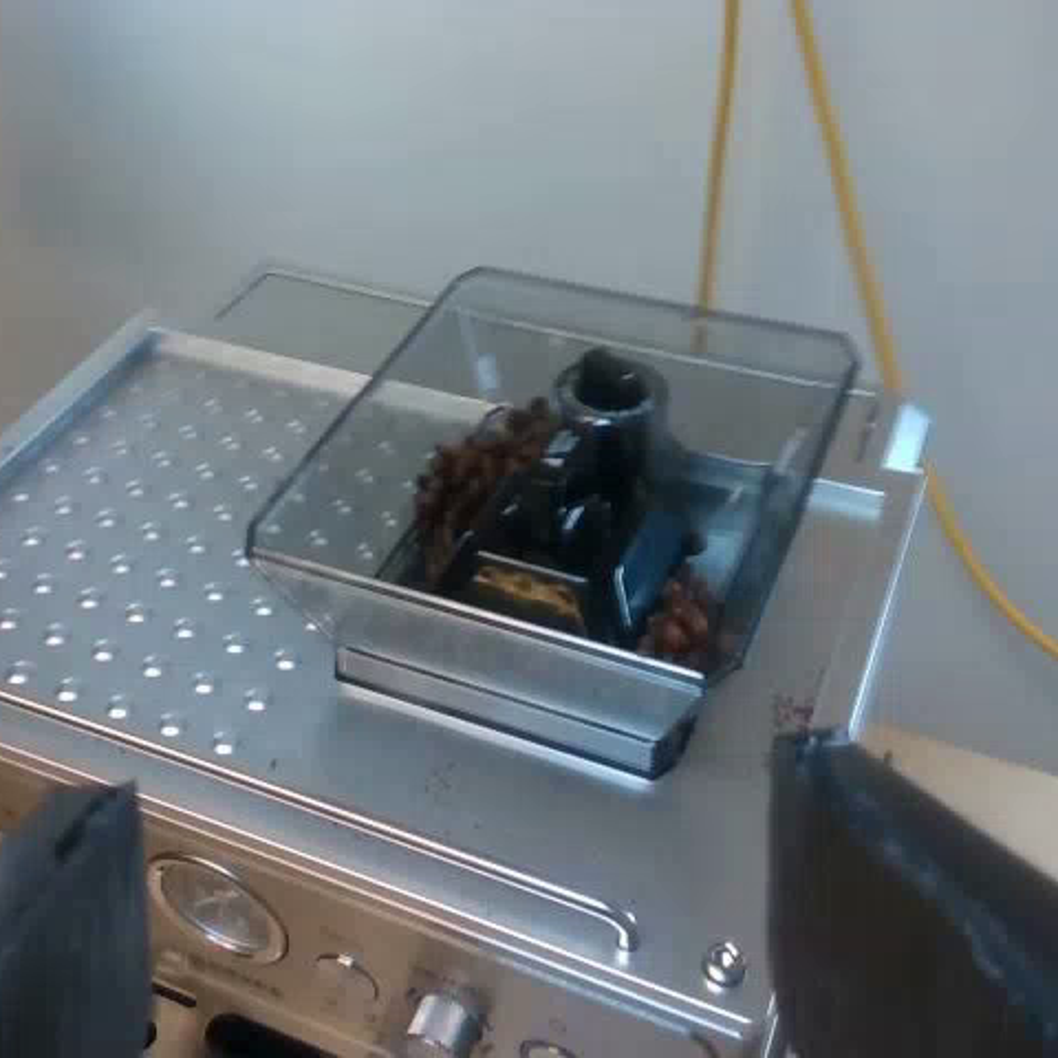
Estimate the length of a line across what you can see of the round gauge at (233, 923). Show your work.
True span ≈ 4.3 cm
Endpoints: (166, 860), (272, 960)
Span in pixels = √((272 − 166)² + (960 − 860)²) = 146 px
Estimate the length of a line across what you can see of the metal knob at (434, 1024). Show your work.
True span ≈ 1.9 cm
Endpoints: (411, 1024), (479, 1024)
Span in pixels = 479 − 411 = 68 px
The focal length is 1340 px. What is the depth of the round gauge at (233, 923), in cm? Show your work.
Distance from the camera = focal length × true span ÷ span in pixels = 1340 × 4.3 ÷ 146 = 39.5 cm
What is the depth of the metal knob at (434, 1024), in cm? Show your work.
Distance from the camera = focal length × true span ÷ span in pixels = 1340 × 1.9 ÷ 68 = 37.4 cm
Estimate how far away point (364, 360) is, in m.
0.520
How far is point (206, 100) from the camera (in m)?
1.336
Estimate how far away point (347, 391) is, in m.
0.517
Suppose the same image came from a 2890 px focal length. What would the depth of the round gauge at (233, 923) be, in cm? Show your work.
Distance from the camera = focal length × true span ÷ span in pixels = 2890 × 4.3 ÷ 146 = 85.1 cm
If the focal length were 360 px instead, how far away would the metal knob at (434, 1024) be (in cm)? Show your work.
Distance from the camera = focal length × true span ÷ span in pixels = 360 × 1.9 ÷ 68 = 10.1 cm
